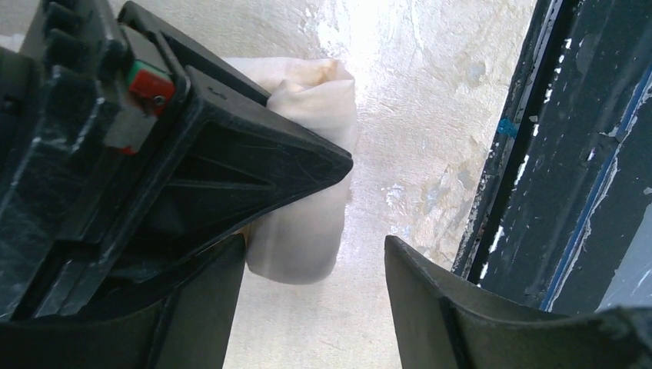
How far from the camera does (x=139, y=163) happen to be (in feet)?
0.25

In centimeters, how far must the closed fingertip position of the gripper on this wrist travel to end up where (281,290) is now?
5.4

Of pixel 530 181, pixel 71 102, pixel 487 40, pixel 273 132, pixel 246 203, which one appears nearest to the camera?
pixel 71 102

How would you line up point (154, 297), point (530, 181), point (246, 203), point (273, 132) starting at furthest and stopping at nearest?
1. point (530, 181)
2. point (246, 203)
3. point (273, 132)
4. point (154, 297)

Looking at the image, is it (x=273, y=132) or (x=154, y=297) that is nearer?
(x=154, y=297)

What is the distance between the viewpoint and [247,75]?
139mm

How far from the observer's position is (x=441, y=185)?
0.19 meters

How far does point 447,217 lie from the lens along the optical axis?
0.20m

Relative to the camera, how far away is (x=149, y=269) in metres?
0.11

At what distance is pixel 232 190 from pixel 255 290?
8.9cm

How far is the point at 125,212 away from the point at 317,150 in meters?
0.07

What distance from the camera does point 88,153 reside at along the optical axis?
2.45 inches

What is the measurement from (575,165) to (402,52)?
0.438 ft

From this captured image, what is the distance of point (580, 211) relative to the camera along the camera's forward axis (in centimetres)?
21.2

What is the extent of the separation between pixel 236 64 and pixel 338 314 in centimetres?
15.0

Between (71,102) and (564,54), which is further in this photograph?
(564,54)

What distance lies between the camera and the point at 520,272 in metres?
0.22

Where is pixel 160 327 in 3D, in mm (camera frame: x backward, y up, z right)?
(-73, -31, -38)

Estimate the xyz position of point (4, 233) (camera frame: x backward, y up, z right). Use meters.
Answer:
(-0.063, -0.009, -0.062)

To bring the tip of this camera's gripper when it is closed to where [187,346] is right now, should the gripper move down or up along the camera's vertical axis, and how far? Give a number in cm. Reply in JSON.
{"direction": "down", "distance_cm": 1.8}

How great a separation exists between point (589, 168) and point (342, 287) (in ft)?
0.56

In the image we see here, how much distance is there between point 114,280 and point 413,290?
91 millimetres

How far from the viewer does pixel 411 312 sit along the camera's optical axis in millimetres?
100

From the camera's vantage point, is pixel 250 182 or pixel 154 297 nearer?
pixel 154 297

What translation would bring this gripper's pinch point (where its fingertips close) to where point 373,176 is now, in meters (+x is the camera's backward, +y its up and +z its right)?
(-0.028, 0.030, 0.030)

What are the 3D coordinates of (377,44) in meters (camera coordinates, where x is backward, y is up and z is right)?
(-0.155, 0.066, 0.022)

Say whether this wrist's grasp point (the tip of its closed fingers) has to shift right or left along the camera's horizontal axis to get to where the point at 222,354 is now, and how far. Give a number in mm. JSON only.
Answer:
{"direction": "left", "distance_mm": 31}
